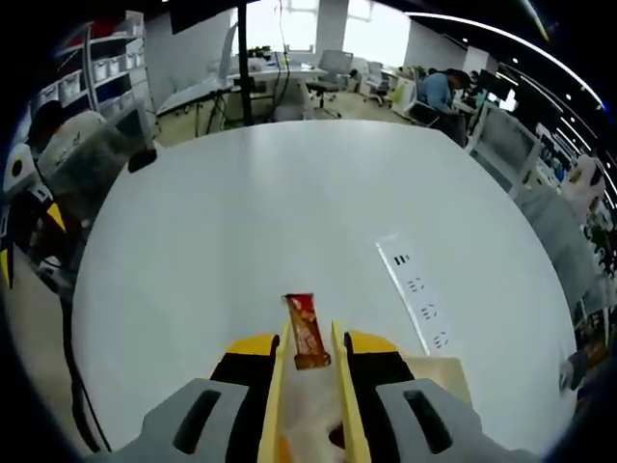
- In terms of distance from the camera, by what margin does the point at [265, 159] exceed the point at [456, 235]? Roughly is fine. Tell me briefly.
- The gap is 3 inches.
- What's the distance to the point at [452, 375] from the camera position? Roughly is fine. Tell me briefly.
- The point at [452, 375] sits about 6 inches away.
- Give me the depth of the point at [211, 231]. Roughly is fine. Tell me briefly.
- Around 11 inches.
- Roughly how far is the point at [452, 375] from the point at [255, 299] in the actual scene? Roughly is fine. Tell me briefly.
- Close to 10 inches.
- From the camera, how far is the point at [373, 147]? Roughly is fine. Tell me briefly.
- 18 inches.
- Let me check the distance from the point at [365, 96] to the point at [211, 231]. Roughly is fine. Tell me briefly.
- My estimate is 176 inches.
